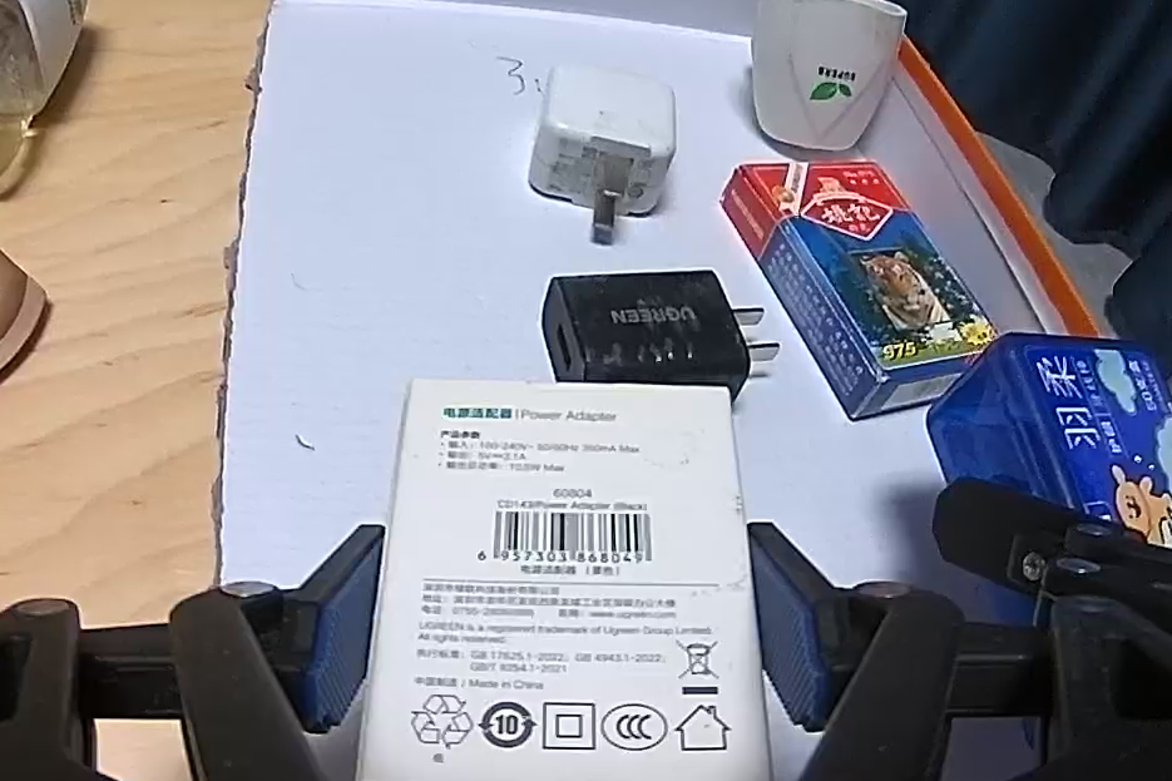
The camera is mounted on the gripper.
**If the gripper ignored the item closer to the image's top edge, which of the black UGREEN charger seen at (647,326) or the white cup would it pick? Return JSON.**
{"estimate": "the black UGREEN charger"}

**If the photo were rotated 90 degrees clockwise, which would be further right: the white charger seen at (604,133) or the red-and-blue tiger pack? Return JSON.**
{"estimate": "the white charger"}

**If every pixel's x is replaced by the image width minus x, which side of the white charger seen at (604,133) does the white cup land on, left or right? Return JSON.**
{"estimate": "left"}

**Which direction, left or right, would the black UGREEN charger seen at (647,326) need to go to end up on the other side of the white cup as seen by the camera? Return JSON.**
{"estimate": "right"}

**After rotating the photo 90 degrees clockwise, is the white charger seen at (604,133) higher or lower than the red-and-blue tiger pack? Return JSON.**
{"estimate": "higher"}

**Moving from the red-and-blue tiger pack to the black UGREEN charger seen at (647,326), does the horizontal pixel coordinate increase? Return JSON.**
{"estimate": "no"}

